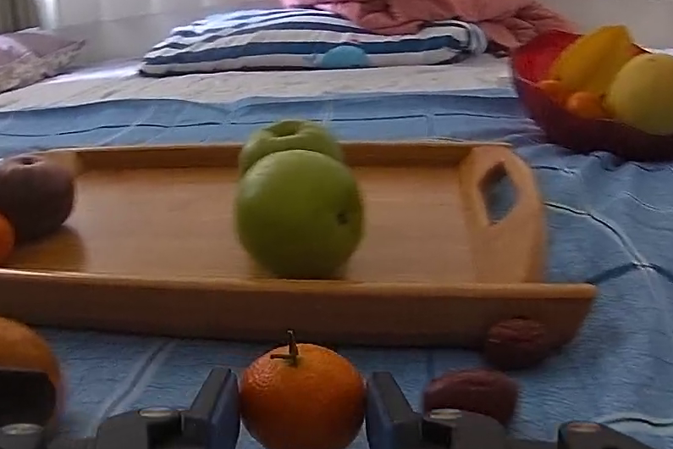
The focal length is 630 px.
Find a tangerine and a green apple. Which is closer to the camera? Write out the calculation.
Tangerine: pixel (302, 400), depth ≈ 13.1 cm
Green apple: pixel (298, 205), depth ≈ 26.5 cm
Compare the depths: 13.1 < 26.5
Answer: tangerine
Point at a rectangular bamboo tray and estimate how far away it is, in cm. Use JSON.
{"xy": [147, 254], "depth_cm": 33.4}
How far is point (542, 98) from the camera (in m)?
0.54
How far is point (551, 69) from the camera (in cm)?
58.7
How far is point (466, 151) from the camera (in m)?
0.46
